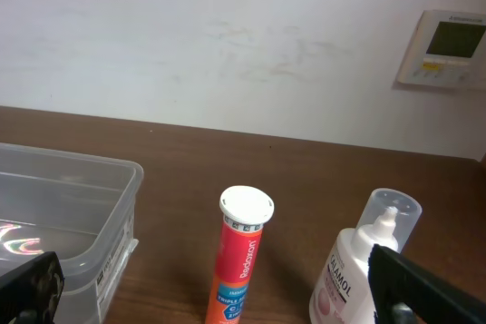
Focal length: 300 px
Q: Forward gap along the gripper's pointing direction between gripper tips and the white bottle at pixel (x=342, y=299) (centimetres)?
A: Roughly 8.4 centimetres
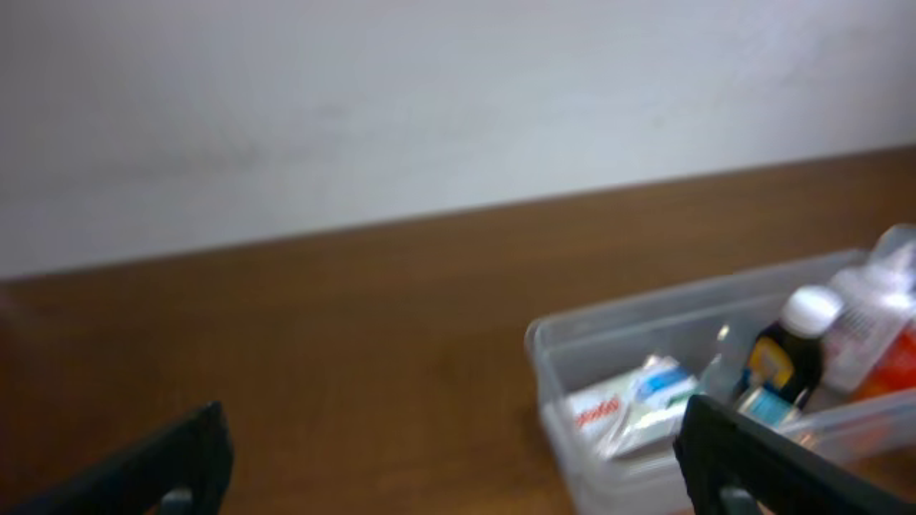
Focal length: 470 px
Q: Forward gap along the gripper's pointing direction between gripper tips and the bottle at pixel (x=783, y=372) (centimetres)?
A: Roughly 21.6 centimetres
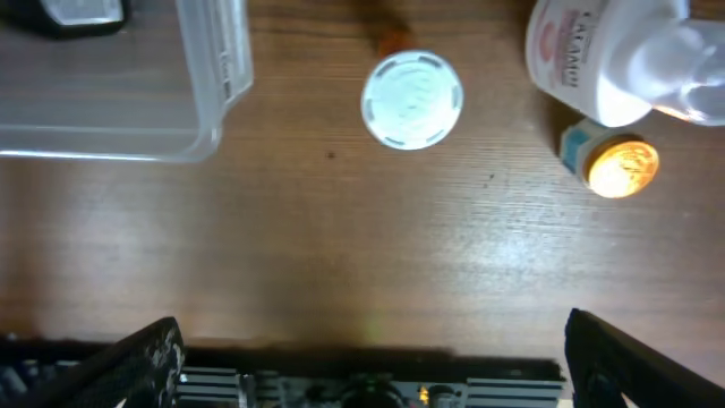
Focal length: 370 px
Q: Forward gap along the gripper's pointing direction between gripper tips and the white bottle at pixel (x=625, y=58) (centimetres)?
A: Roughly 8.7 centimetres
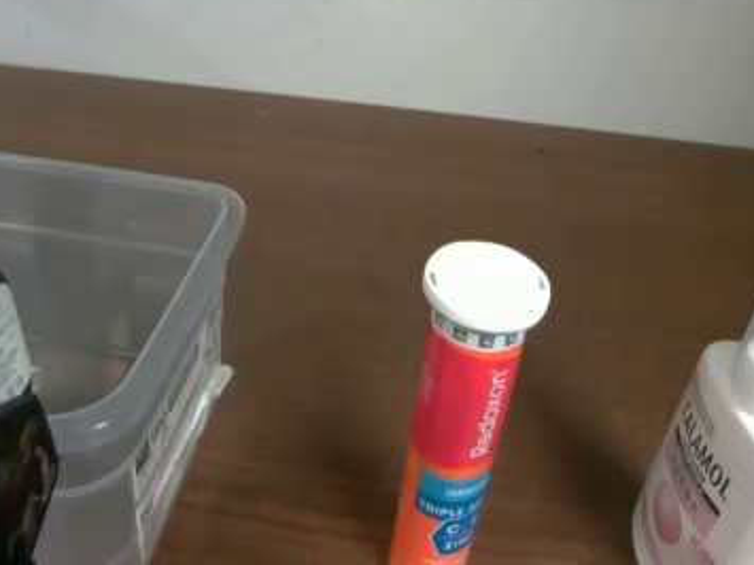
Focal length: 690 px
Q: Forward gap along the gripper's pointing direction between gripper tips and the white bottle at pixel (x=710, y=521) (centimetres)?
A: Roughly 8.2 centimetres
